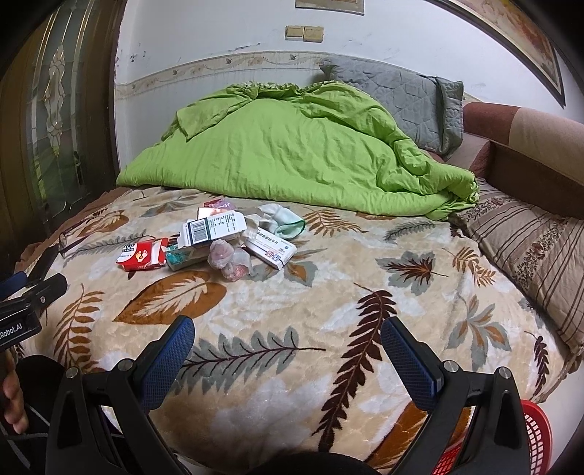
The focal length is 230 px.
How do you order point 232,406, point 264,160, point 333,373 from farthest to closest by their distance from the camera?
point 264,160, point 333,373, point 232,406

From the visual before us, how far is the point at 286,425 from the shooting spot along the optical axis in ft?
0.526

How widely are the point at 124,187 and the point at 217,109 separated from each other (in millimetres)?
457

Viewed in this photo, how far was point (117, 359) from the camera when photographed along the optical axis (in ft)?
0.607

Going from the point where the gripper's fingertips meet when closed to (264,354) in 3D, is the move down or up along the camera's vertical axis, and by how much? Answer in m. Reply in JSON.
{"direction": "down", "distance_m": 0.072}

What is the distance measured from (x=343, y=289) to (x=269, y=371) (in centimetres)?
16.6

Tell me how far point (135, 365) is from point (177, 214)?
1.560 feet

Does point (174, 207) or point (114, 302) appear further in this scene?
point (174, 207)

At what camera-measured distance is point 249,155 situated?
626 mm

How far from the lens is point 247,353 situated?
0.722 feet

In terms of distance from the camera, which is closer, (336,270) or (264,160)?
(336,270)

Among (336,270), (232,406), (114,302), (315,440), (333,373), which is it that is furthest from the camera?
(336,270)

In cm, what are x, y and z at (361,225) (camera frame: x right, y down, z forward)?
(17.1, -6.5, 50.5)

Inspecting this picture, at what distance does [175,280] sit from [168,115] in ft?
3.440

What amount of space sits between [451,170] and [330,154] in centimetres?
38.5

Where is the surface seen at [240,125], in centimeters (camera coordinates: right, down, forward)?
(-15.7, -42.2, 64.5)

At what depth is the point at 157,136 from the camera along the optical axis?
0.947 m

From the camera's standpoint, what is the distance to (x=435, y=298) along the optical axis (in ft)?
0.982

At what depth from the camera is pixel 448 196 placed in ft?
1.826

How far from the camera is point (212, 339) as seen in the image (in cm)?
22.9

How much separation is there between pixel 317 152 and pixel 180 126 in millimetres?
508

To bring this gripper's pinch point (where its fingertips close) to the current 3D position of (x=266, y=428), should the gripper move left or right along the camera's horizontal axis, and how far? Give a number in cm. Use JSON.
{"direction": "left", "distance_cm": 2.0}

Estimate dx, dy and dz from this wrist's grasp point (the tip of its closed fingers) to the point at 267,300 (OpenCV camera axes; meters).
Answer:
(-0.028, 0.027, 0.165)

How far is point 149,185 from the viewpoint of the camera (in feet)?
2.192

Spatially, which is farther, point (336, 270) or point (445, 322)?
point (336, 270)

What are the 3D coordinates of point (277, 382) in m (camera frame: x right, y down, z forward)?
(-0.010, 0.128, 0.196)

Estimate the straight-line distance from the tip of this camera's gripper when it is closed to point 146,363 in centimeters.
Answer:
8.4
